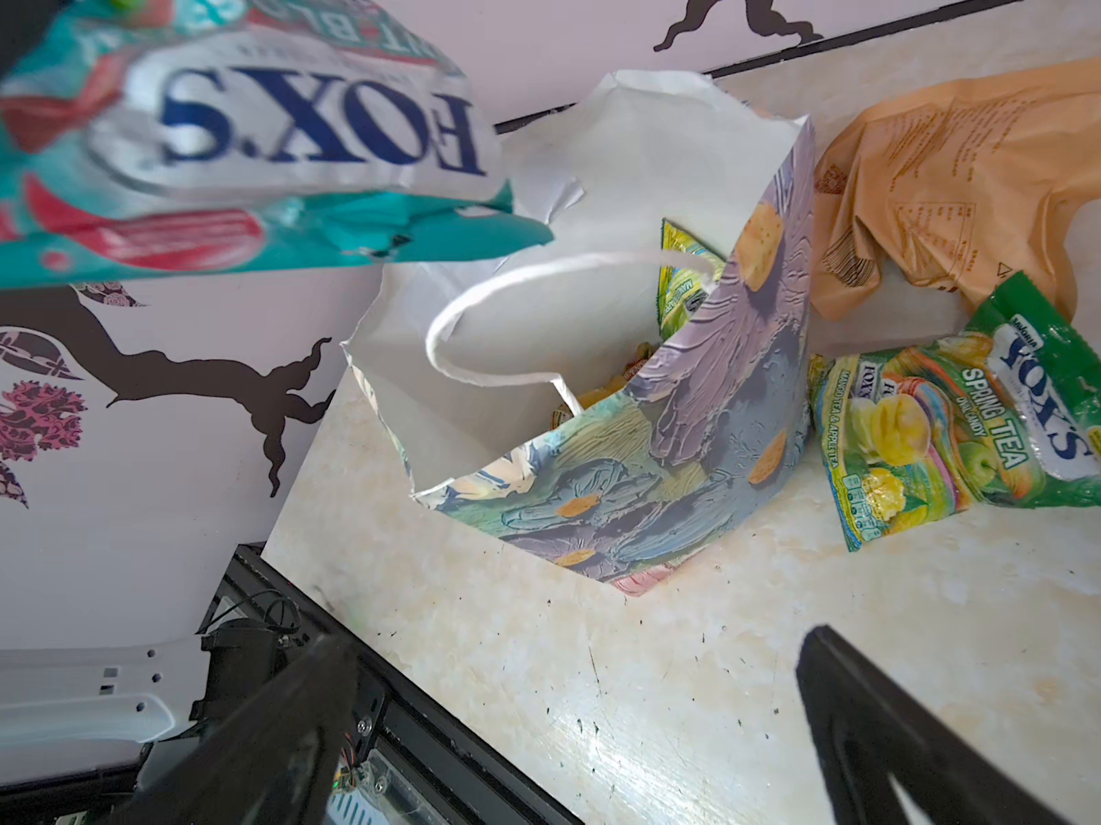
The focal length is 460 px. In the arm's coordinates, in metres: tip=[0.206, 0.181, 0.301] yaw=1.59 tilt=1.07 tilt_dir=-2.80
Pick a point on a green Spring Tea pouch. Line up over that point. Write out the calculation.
Green Spring Tea pouch: pixel (991, 428)
Spot straight below the gripper: (787, 665)
Offset right in the image ~ 0.141 m
Offset up in the image ~ 0.108 m
Image right, in the arm's axes = (cos(yaw), sin(yaw)) = (cos(1.59), sin(1.59)) = (-0.019, 1.000)
Image up, in the arm's axes = (-sin(yaw), cos(yaw)) = (-1.000, -0.019)
Move = offset right * image right + offset up * image up = 0.141 * (-0.019, 1.000) + 0.108 * (-1.000, -0.019) = (-0.111, 0.139) m
New position = tip + move = (0.206, 0.181) + (-0.111, 0.139) = (0.095, 0.320) m
Length of the move = sqrt((-0.111)**2 + 0.139**2) = 0.178 m
Already lined up (within 0.02 m)? 0.178 >= 0.02, so no
